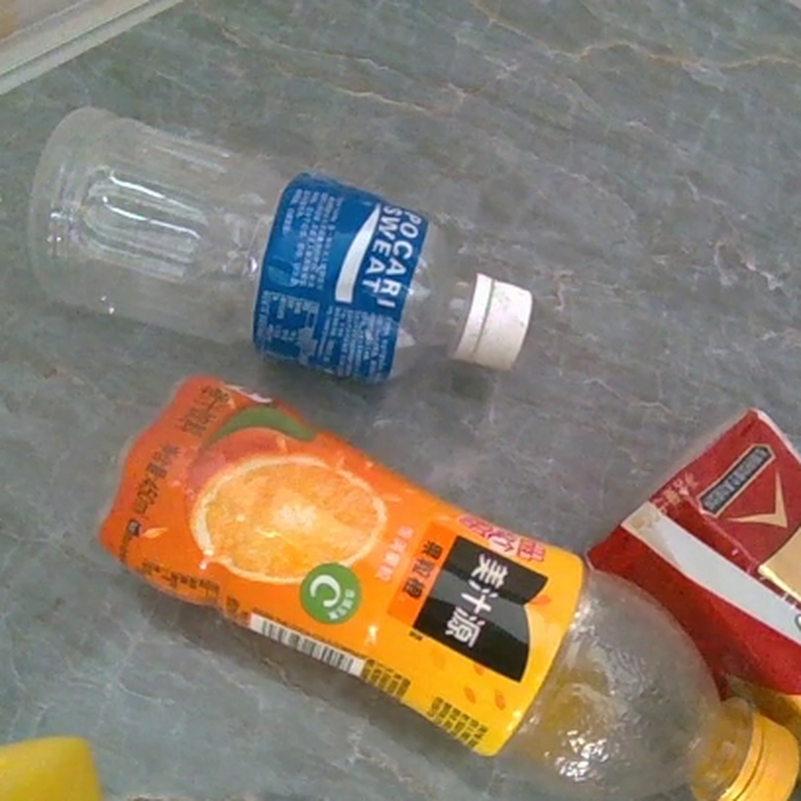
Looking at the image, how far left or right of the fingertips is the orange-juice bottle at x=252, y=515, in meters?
Approximately 0.057 m to the left.
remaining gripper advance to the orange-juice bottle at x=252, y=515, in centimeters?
Approximately 10.4 cm.
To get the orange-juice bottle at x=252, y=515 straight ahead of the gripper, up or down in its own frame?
Go down.
